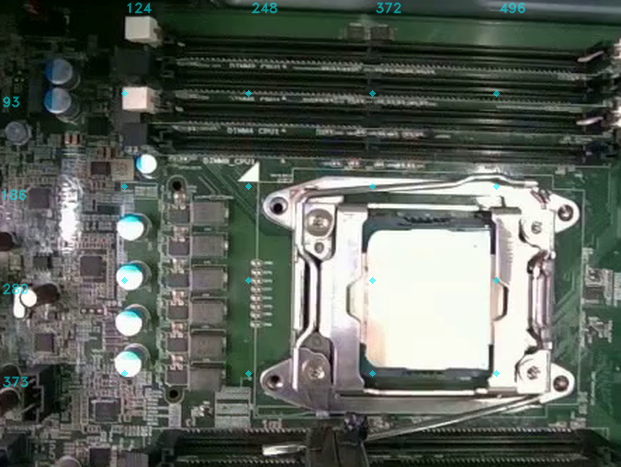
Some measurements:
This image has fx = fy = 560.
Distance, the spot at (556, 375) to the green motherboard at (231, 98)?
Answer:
140 millimeters
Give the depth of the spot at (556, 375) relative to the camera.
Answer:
185 millimeters
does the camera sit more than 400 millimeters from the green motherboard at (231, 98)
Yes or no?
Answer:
no
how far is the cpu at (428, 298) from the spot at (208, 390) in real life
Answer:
74 millimeters
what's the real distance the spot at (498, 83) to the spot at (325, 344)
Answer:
101 millimeters
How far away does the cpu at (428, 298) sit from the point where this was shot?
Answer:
175 millimeters
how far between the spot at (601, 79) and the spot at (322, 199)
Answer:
95 millimeters
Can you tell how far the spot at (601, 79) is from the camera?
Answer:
175 millimeters
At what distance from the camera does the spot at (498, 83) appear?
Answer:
182 millimeters
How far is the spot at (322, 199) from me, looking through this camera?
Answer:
179 millimeters
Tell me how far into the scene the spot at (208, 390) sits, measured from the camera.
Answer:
172 millimeters
